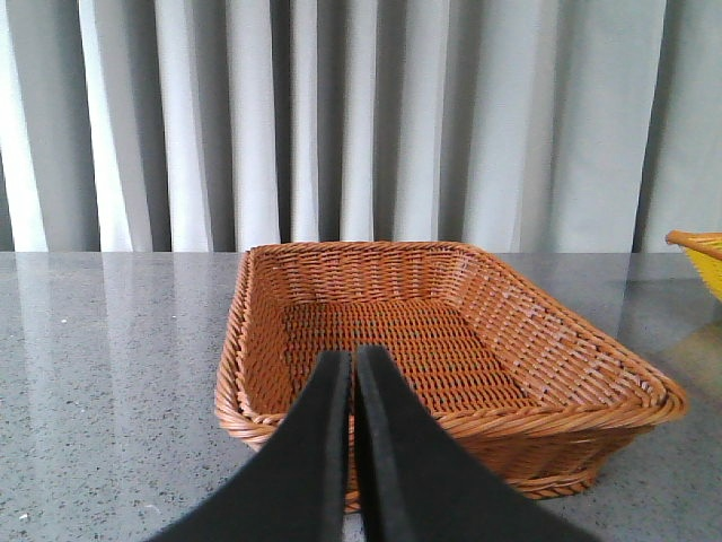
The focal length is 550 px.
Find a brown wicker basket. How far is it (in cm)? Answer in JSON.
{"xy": [563, 339], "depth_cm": 38.5}
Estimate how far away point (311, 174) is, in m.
0.758
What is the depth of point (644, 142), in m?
0.761
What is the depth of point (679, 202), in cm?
78.6
